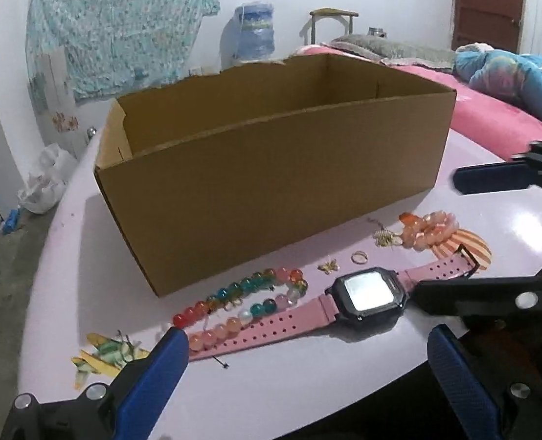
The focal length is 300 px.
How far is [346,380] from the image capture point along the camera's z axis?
152mm

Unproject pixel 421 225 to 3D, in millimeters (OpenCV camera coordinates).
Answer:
(133, 3, 243)

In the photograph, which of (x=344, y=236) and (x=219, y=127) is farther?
(x=219, y=127)

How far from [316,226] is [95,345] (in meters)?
0.199

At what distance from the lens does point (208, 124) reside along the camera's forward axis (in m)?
0.361

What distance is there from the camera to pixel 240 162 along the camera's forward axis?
0.178 metres

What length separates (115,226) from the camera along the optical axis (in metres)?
0.287

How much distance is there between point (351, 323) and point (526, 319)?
0.120 meters

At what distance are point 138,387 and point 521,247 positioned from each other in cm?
30.8

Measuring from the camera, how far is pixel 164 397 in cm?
8.4

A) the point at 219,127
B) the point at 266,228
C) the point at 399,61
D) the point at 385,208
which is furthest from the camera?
the point at 399,61

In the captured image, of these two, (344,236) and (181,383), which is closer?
(181,383)

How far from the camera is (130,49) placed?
5.083ft

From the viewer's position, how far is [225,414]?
0.142 meters

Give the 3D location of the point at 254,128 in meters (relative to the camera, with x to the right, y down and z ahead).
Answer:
(-0.010, -0.052, 0.167)

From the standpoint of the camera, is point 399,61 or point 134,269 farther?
point 399,61

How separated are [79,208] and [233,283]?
0.851 ft

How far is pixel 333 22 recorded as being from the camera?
1.862 metres

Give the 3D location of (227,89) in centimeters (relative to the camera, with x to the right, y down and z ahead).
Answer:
(-5.7, -16.2, 34.8)

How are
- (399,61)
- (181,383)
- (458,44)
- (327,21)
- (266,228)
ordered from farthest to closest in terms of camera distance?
(458,44)
(327,21)
(399,61)
(266,228)
(181,383)

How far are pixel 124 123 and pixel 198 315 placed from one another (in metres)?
0.245

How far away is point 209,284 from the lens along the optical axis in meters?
0.218

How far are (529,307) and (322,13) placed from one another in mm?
2294
